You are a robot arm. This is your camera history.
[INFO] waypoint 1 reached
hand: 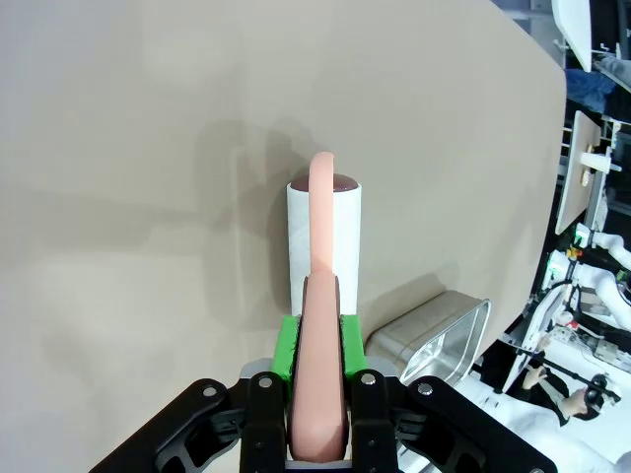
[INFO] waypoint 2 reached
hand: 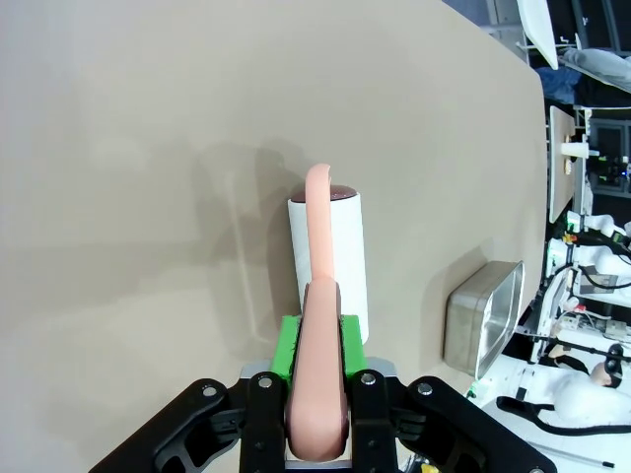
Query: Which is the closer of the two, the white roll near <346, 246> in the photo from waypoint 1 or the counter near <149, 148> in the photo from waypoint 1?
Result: the counter
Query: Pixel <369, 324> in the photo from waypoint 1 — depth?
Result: 33.5 cm
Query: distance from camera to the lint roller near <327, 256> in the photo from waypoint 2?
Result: 17.7 cm
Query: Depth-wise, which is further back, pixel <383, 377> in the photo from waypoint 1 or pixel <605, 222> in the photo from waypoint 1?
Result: pixel <605, 222> in the photo from waypoint 1
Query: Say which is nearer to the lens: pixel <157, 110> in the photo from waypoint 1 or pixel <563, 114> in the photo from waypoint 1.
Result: pixel <157, 110> in the photo from waypoint 1
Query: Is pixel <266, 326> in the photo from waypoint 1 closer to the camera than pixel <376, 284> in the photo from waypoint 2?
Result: yes
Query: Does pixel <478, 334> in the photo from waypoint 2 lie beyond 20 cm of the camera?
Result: yes
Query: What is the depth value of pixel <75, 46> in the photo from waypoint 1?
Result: 12.1 cm
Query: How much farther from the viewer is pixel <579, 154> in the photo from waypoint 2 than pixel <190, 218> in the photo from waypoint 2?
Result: 127.1 cm
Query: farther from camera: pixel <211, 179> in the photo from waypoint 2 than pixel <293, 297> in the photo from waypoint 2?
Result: no
